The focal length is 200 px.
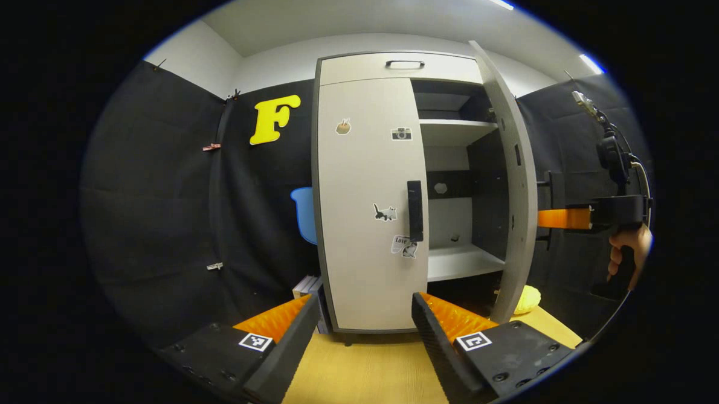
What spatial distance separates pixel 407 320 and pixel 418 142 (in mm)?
559

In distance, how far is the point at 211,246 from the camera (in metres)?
0.78

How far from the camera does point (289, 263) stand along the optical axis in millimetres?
912

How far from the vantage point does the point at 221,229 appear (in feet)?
2.73

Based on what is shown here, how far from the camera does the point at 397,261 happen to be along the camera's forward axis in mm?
445

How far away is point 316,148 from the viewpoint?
45.2 cm

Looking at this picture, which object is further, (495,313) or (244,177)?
(244,177)

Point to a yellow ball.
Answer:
[528, 300]

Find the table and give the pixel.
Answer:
(366, 378)

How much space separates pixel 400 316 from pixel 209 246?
0.96 metres

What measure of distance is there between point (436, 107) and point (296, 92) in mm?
743

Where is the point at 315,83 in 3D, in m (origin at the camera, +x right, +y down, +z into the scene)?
(-0.132, -0.391, 0.453)

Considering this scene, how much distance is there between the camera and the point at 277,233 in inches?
35.40

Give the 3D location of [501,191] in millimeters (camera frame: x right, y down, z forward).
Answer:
(409, -36, 447)

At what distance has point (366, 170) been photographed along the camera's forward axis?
442 mm

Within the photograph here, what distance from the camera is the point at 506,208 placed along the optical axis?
0.42m

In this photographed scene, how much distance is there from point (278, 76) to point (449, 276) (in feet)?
4.55

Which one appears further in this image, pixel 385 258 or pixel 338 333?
pixel 338 333

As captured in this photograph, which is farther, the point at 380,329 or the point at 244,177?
the point at 244,177

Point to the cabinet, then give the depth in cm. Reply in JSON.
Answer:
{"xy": [396, 67], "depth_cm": 42.0}
